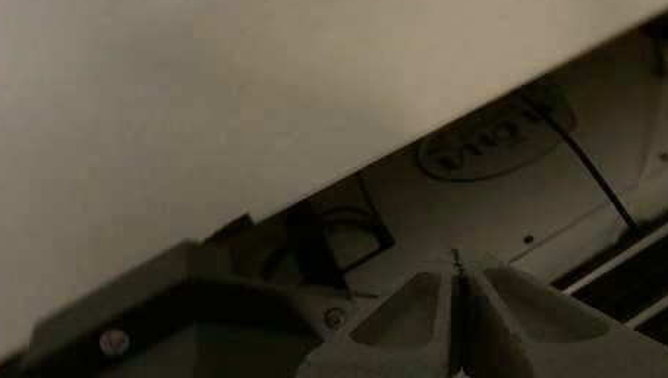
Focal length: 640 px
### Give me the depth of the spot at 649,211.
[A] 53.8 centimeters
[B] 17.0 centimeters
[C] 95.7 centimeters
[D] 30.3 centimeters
A

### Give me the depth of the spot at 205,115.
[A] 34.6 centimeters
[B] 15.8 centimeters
A

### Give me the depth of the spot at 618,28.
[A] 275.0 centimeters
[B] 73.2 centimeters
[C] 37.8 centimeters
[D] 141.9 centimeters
C

